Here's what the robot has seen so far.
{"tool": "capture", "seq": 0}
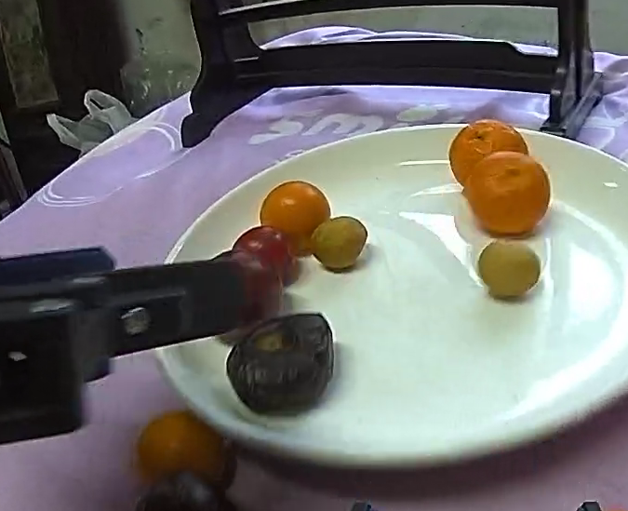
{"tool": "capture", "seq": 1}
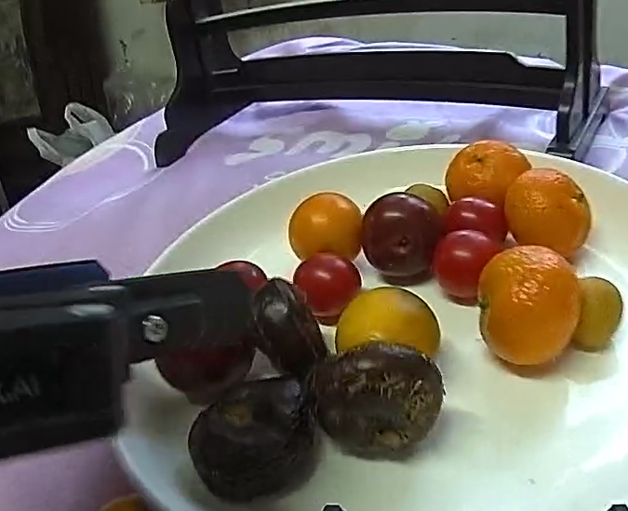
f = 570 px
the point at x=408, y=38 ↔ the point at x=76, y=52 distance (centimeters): 93.5
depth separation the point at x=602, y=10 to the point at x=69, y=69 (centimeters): 59.8
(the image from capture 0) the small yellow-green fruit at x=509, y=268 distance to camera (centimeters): 23.9
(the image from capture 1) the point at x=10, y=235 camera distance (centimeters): 44.2
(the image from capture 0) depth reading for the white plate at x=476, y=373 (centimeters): 21.7
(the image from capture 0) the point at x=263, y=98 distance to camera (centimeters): 59.7
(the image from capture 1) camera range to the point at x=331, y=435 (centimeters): 18.9
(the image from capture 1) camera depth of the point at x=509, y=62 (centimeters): 37.0
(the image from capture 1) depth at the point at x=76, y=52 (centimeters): 143.4
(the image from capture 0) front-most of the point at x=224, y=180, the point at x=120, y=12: point at x=224, y=180
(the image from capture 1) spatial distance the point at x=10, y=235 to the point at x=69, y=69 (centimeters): 118.8
